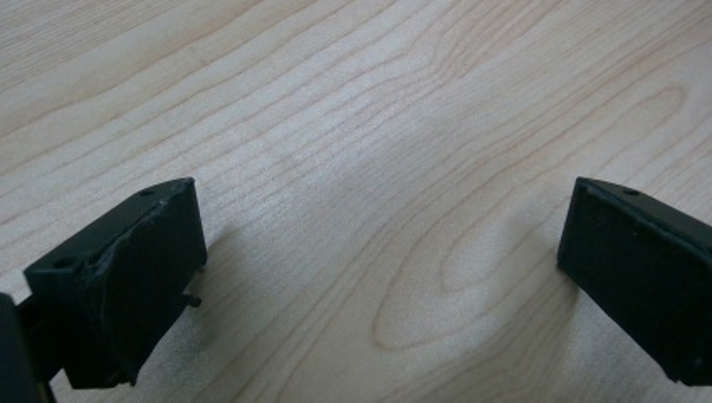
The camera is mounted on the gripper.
**The surface at [271, 136] and the surface at [496, 355]: which is further from the camera? Return JSON.**
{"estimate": "surface at [271, 136]"}

**Report the depth value at the surface at [476, 336]. Give it in centimetres. Return JSON.**
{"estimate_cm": 8.8}

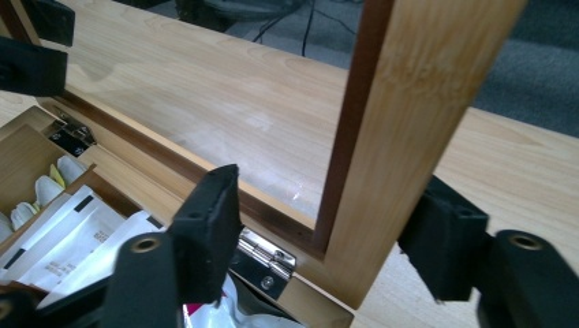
**The surface at [485, 152] and the surface at [497, 271]: which is further from the camera? Return JSON.**
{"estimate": "surface at [485, 152]"}

**Report the depth value at the surface at [434, 280]. Give it in centimetres. Return JSON.**
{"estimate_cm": 7.3}

